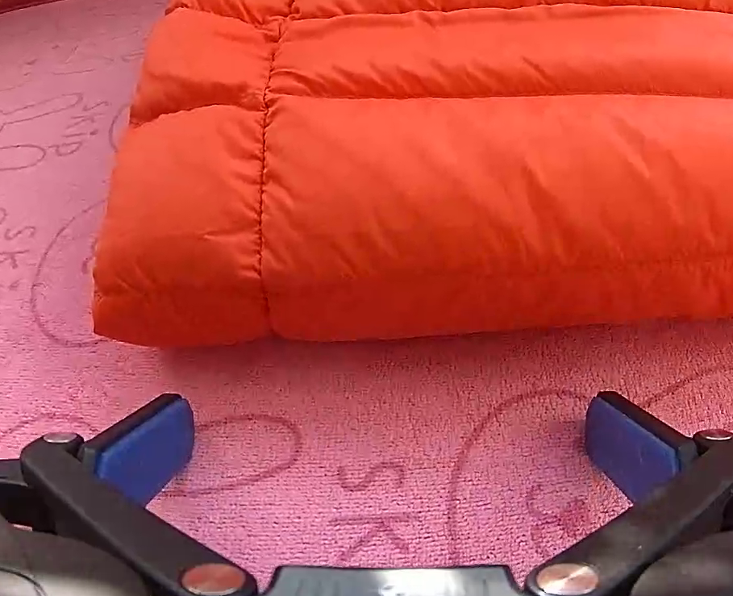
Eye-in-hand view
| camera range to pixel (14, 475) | 85 millimeters |
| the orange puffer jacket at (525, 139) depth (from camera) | 136 millimeters |
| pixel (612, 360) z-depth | 163 millimeters |
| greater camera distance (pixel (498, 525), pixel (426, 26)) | pixel (426, 26) |
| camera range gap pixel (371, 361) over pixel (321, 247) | 28 millimeters |
